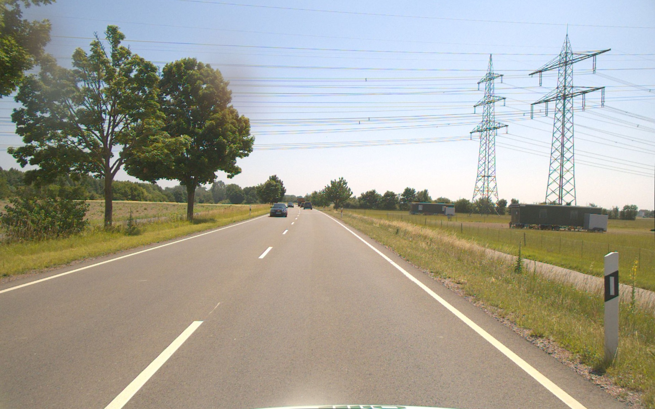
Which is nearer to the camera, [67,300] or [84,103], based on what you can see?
[67,300]

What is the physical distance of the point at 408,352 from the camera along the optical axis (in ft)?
18.6

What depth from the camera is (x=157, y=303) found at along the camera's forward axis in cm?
819

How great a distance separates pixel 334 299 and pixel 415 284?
2307 millimetres

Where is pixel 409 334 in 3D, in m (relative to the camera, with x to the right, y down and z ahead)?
(0.91, 1.51, 6.53)

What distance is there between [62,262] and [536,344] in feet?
36.4

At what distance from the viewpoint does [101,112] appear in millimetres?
21922

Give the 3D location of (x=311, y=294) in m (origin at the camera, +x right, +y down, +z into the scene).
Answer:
(-0.36, 1.48, 9.14)

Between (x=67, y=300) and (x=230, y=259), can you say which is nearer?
(x=67, y=300)

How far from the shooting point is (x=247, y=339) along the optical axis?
6.17m

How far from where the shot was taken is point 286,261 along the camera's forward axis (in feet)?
46.5

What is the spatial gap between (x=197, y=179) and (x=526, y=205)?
53654 mm

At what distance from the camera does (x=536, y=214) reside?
3030 inches

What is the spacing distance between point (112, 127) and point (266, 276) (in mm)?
16553

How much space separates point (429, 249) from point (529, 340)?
522 inches

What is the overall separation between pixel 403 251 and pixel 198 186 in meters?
25.1

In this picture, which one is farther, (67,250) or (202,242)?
(202,242)

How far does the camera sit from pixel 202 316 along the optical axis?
740 cm

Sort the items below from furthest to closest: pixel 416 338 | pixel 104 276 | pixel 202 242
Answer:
pixel 202 242 > pixel 104 276 > pixel 416 338

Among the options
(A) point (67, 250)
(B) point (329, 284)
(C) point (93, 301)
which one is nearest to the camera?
(C) point (93, 301)

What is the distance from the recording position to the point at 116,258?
14.2 m

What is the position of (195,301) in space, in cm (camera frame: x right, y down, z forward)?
(-208, 145, 837)

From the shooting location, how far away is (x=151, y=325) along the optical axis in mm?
6804
